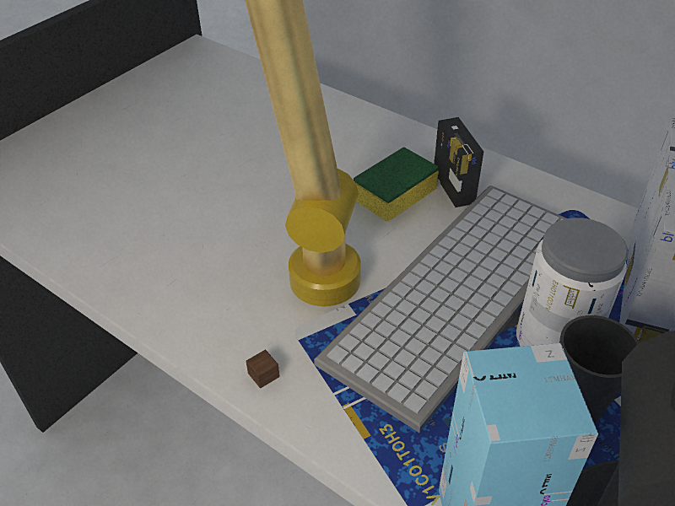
How far is the block seen at <262, 368> from me, looking through this camera, in cm?
=> The block seen at <262, 368> sits about 71.1 cm away.
Please report the distance between the lens and the sponge seen at <396, 183>. Give it in cm.
=> The camera is 89.6 cm from the sponge seen at <396, 183>.
Given the spot at pixel <35, 353> and the jar seen at <571, 278>, return the one farther from the camera.
=> The spot at pixel <35, 353> lies farther out.
what depth is the box seen at <457, 161> at
Give it in cm.
=> The depth is 87.9 cm.
Is the spot at pixel <37, 95> more distant from the camera than 50 cm?
=> yes
What's the depth to the spot at pixel <551, 292>, in cm?
=> Looks like 66.7 cm.
which one is more distant the spot at pixel <630, 374> or the spot at pixel <369, 263>
=> Farther: the spot at pixel <369, 263>
